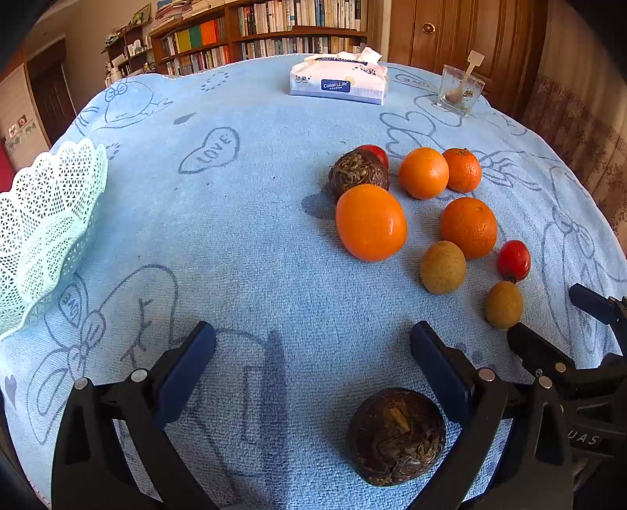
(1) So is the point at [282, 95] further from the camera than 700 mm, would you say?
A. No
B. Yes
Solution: A
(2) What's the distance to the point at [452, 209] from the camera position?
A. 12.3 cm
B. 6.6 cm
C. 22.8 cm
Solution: A
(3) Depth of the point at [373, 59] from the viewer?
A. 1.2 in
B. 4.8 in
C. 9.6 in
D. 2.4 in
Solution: C
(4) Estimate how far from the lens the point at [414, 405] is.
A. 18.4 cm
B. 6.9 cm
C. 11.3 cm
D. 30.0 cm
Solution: B
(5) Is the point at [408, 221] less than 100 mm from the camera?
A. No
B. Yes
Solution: A
